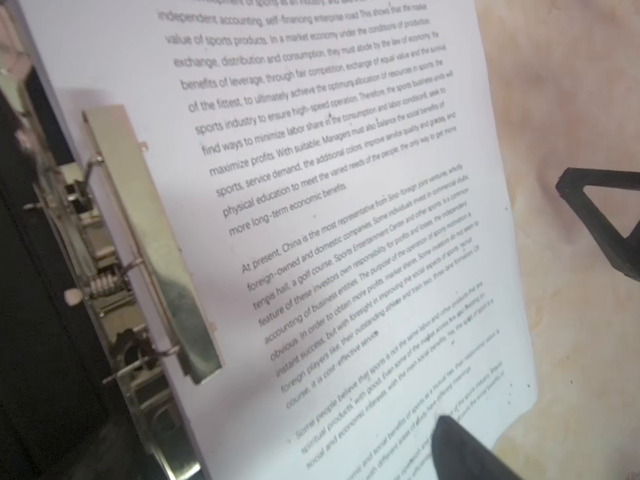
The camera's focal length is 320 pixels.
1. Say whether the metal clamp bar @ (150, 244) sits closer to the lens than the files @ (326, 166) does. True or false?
True
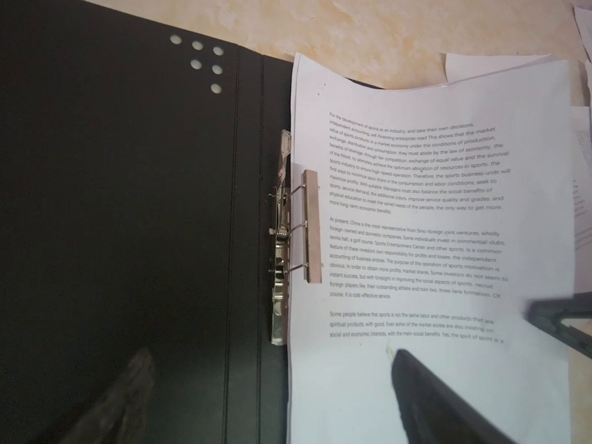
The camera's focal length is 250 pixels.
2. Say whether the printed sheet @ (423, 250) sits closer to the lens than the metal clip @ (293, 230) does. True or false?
False
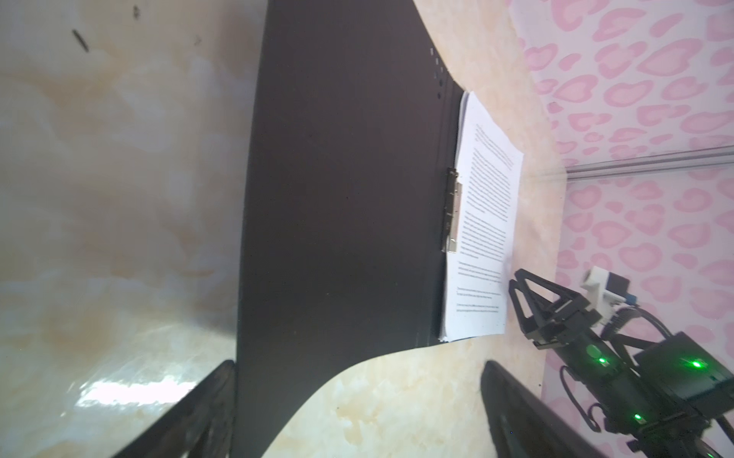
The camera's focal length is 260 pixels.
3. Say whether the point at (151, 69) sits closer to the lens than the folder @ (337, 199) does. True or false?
True
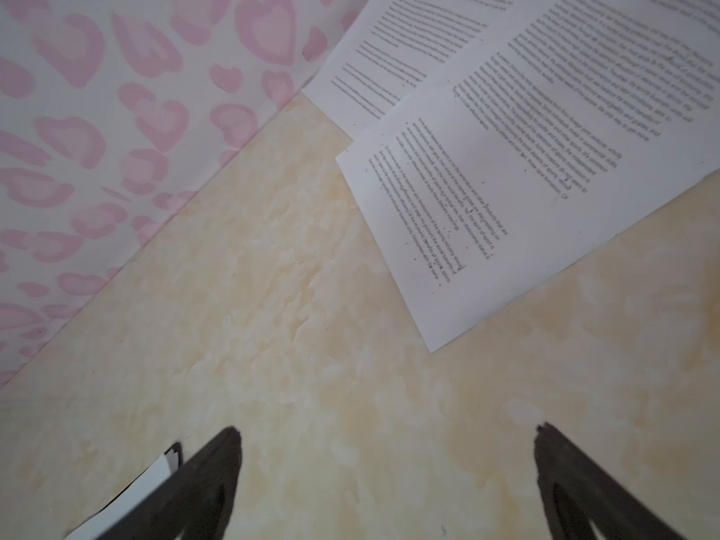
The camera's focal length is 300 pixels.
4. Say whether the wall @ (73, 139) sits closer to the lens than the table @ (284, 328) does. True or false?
False
